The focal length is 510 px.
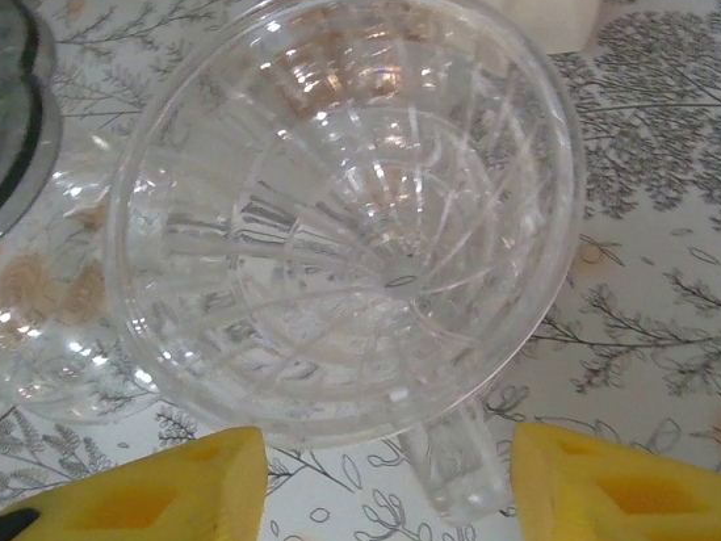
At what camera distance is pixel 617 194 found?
16.9cm

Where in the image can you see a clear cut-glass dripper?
[352, 202]

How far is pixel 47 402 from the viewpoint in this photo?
21.4 centimetres

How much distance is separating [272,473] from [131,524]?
0.109 meters

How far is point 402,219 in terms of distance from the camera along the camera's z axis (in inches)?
7.24

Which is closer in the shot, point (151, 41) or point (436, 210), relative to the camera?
point (436, 210)

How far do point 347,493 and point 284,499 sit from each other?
0.022 metres

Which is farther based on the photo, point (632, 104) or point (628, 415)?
point (632, 104)

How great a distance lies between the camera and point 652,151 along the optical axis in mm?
169

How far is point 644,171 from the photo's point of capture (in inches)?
6.61

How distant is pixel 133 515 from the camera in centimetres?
7.5

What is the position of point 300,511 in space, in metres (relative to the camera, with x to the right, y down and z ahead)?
(-0.020, 0.079, 0.172)

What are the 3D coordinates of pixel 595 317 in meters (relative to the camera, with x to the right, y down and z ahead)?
(0.075, 0.015, 0.161)

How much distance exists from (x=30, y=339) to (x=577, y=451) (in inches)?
9.02

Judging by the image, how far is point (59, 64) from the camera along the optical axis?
0.895ft

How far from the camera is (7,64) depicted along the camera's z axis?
11.9cm

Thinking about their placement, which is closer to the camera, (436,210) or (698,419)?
(698,419)

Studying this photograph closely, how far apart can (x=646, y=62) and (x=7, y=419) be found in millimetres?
287
